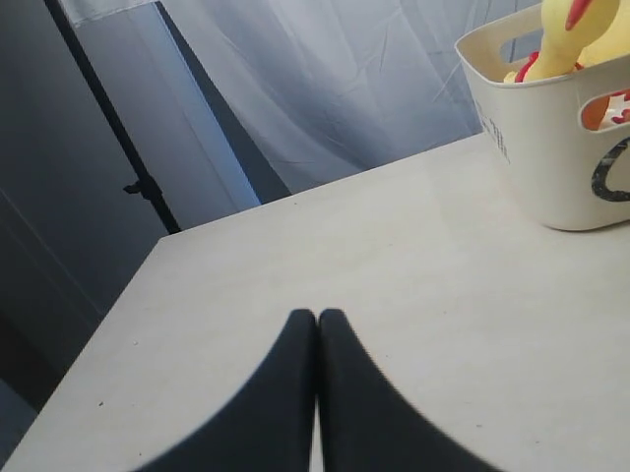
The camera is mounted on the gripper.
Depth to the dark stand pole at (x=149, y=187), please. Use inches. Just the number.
33.6
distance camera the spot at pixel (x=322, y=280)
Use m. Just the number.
0.500
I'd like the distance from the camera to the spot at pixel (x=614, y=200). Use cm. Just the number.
38.5
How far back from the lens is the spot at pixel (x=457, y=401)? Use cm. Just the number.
32.0
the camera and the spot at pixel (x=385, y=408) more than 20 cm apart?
No
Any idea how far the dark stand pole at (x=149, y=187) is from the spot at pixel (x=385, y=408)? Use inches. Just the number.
32.9
